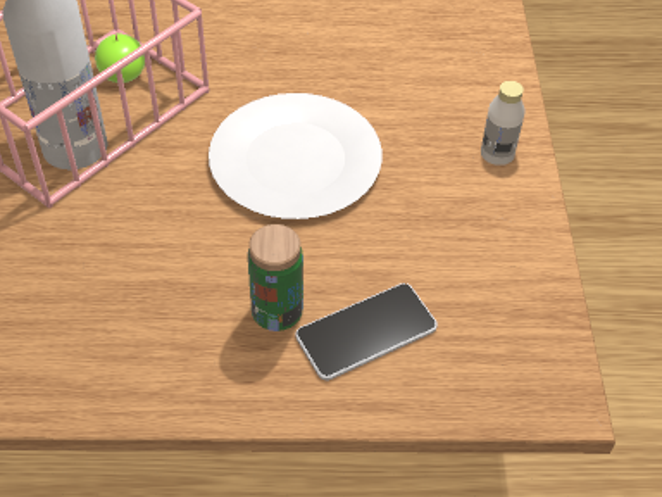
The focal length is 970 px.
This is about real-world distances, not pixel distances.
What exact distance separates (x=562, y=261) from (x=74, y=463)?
4.065ft

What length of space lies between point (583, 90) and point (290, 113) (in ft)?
5.390

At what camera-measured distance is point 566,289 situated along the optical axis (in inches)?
47.28

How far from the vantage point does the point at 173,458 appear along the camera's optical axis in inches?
81.05

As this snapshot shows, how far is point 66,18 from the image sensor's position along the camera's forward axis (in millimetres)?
1133

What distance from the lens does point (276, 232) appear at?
3.530ft

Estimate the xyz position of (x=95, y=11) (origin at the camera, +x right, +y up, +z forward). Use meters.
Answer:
(-0.368, 0.371, 1.513)

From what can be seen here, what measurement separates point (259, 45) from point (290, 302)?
520mm

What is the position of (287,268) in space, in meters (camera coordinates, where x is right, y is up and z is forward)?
(-0.048, -0.021, 1.061)

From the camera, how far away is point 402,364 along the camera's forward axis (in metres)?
1.129

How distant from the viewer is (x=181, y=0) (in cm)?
130.0

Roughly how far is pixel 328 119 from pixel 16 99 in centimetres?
44.4

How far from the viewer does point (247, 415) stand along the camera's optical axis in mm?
1085

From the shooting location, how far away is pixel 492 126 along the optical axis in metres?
1.282
